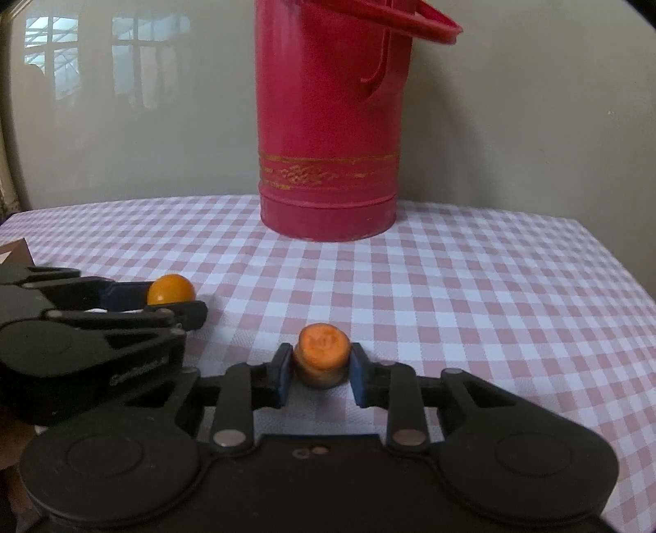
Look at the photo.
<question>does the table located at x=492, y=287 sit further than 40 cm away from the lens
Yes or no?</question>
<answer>no</answer>
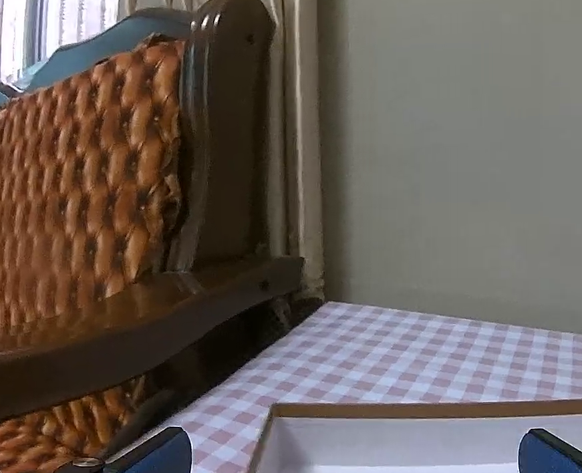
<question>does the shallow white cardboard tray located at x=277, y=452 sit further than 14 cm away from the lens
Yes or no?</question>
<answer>yes</answer>
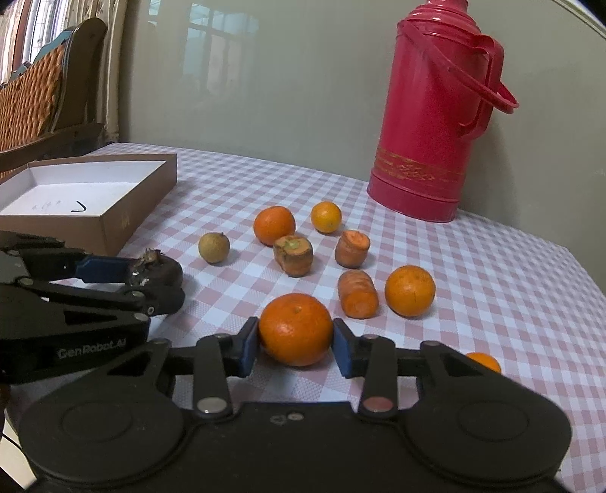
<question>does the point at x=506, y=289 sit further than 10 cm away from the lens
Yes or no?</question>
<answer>yes</answer>
